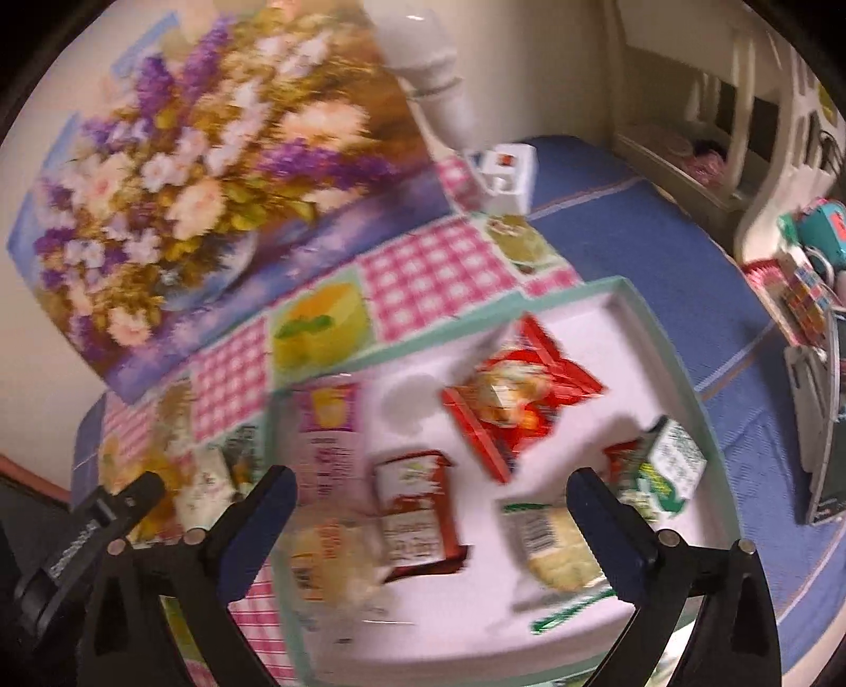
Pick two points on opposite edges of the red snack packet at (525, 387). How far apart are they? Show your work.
Real size ≈ 7.5 cm
Endpoints: (469, 442), (561, 354)
Apparent size = √((561 - 469)² + (442 - 354)²) = 127 px
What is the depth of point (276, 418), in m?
0.239
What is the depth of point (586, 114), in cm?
32.4
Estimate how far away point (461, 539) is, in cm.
17.9
